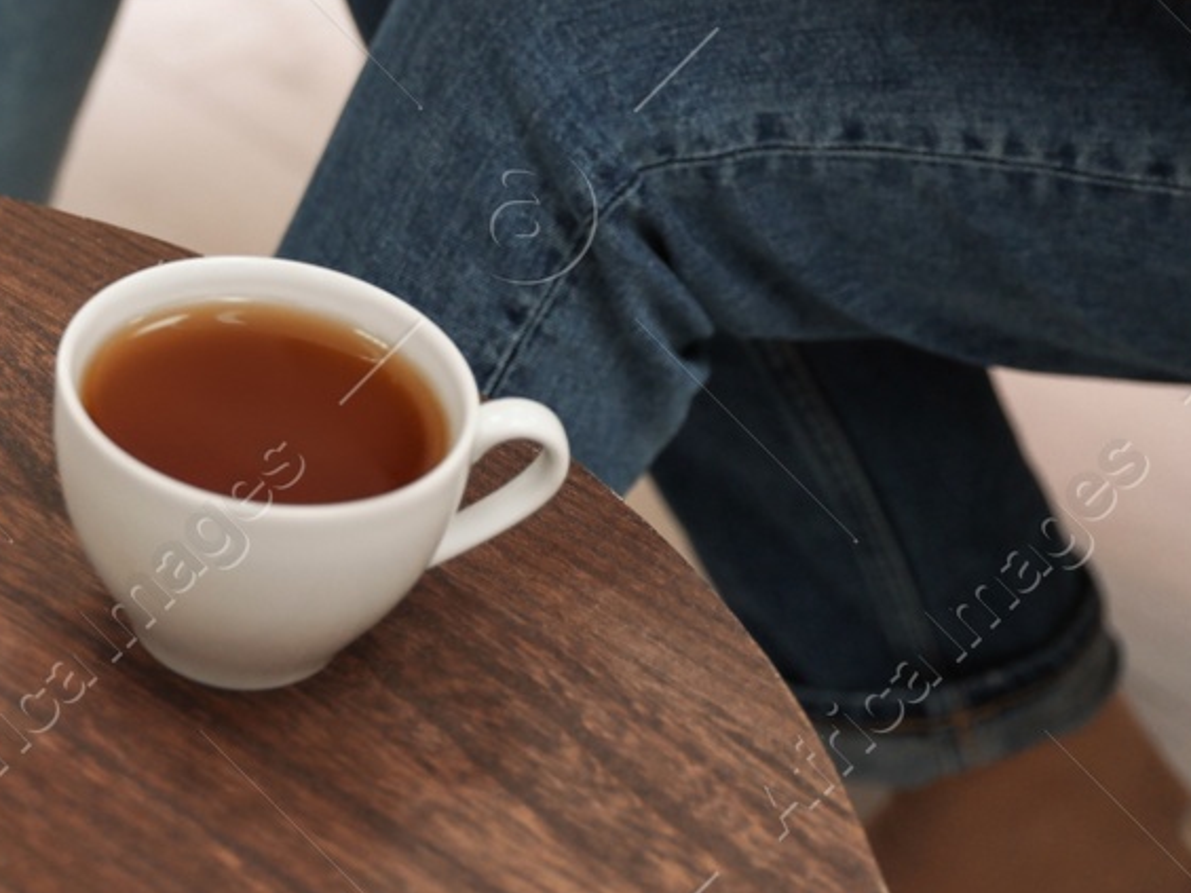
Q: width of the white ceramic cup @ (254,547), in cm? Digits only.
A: 9
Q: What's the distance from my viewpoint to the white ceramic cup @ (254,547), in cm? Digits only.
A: 101
